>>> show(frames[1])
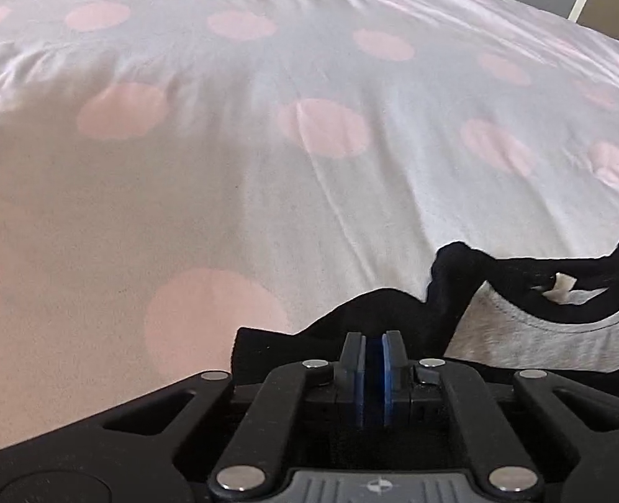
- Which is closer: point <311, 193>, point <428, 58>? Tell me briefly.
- Point <311, 193>, it seems.
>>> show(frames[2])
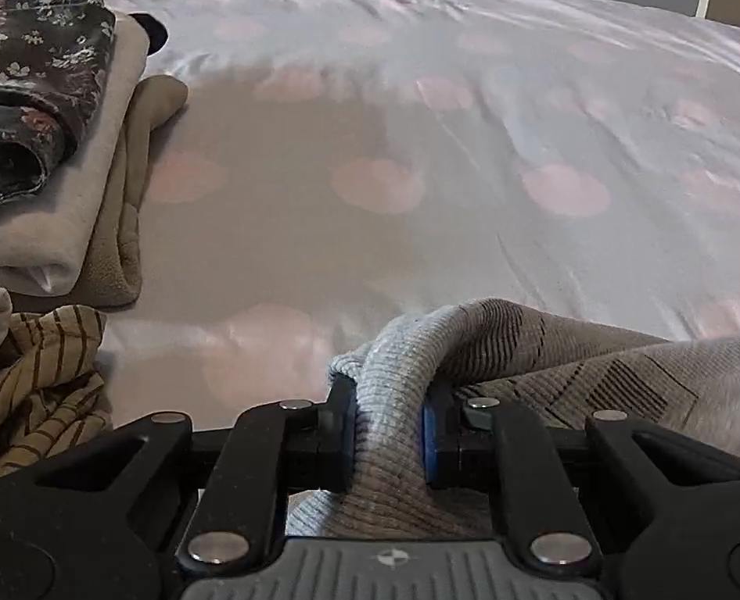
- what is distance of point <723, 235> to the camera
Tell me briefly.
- Around 39.8 centimetres.
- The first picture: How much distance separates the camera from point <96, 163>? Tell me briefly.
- 25.9 centimetres or so.
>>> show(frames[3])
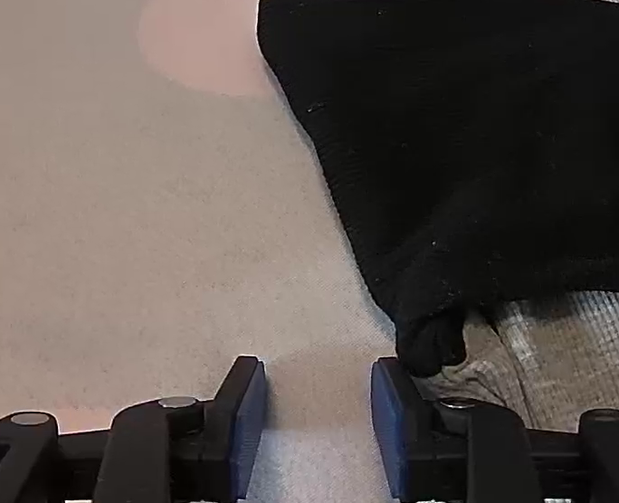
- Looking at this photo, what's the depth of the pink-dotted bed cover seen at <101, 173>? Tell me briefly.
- Looks like 19.4 centimetres.
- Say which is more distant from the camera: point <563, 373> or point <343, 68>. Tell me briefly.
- Point <343, 68>.
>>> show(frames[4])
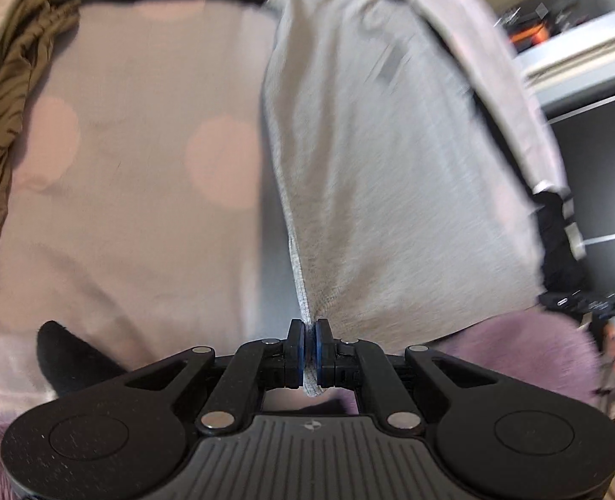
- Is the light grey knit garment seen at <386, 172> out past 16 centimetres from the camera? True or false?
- true
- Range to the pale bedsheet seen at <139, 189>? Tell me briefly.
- Maybe 18.0 centimetres.
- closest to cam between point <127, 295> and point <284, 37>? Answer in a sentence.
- Point <127, 295> is in front.
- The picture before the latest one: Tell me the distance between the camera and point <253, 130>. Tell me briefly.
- Depth: 20.1 centimetres.
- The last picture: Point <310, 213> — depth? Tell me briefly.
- About 24.1 centimetres from the camera.
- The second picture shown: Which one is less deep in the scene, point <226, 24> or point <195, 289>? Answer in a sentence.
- That's point <195, 289>.
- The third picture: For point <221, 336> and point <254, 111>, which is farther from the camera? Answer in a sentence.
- It's point <254, 111>.
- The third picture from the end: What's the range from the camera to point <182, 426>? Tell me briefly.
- About 9.1 centimetres.
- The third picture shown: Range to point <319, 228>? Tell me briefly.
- Depth: 18.3 centimetres.
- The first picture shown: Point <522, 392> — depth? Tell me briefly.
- Depth: 8.4 centimetres.
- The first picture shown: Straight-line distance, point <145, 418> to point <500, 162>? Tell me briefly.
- About 33.0 centimetres apart.
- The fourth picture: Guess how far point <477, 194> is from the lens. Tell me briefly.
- Roughly 38.7 centimetres.
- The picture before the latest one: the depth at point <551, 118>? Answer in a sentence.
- It's 18.4 centimetres away.
